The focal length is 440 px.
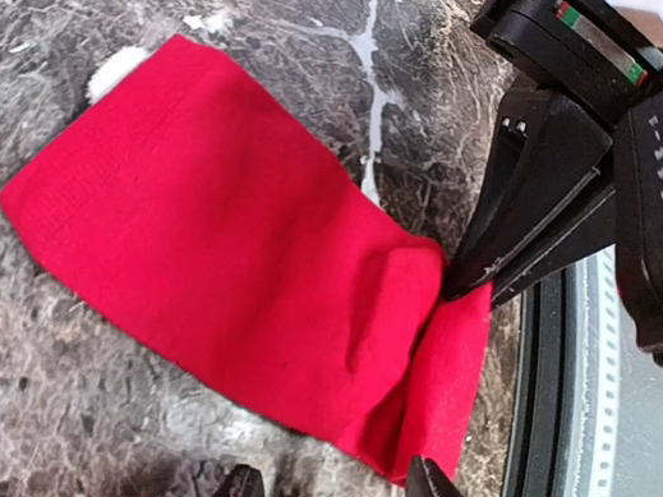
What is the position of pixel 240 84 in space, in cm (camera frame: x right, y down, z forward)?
(-2.7, -4.9, 12.4)

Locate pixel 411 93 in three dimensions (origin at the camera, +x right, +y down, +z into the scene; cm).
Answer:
(3.5, -6.8, 18.2)

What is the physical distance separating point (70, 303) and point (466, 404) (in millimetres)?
116

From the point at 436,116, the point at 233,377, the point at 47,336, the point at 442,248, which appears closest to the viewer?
the point at 47,336

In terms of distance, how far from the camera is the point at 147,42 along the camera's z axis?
0.380ft

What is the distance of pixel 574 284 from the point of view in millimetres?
229

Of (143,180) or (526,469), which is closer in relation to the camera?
(143,180)

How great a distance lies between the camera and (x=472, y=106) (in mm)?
211

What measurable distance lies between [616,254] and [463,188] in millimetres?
133

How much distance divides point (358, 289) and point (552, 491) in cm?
15.4

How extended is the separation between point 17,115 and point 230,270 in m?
0.07

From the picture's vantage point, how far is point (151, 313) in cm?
9.7

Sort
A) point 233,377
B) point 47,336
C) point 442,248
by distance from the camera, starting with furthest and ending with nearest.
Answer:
point 442,248 → point 233,377 → point 47,336

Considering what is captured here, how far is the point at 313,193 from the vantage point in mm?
130

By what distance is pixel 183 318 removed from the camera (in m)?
0.10

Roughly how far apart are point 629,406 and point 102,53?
344 mm

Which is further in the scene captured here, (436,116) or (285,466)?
(436,116)

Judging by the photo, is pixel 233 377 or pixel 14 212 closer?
pixel 14 212

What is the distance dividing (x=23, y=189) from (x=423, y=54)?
0.18 m

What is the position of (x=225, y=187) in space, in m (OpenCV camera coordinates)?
(-0.028, -0.016, 0.115)

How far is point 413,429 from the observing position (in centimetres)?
11.7

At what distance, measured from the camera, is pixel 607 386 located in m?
0.22

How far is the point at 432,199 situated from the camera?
0.17m
